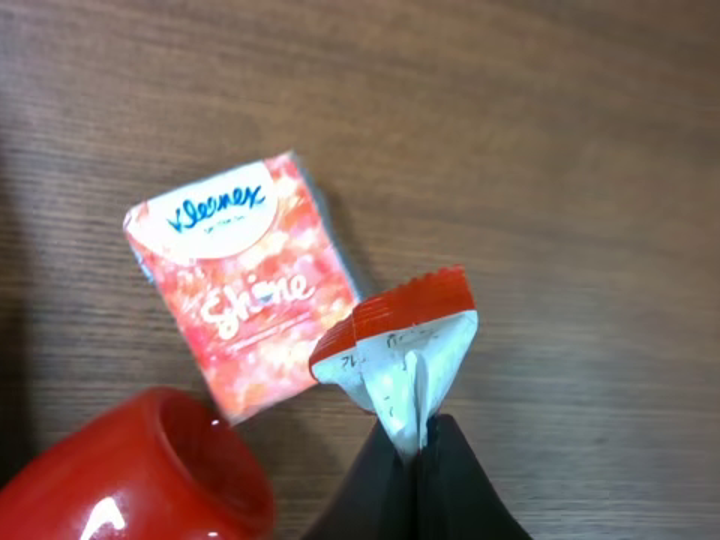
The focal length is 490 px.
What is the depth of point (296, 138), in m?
0.18
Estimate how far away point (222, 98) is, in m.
0.18
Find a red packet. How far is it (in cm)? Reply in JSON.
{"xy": [231, 239], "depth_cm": 14.9}
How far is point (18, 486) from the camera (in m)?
0.11
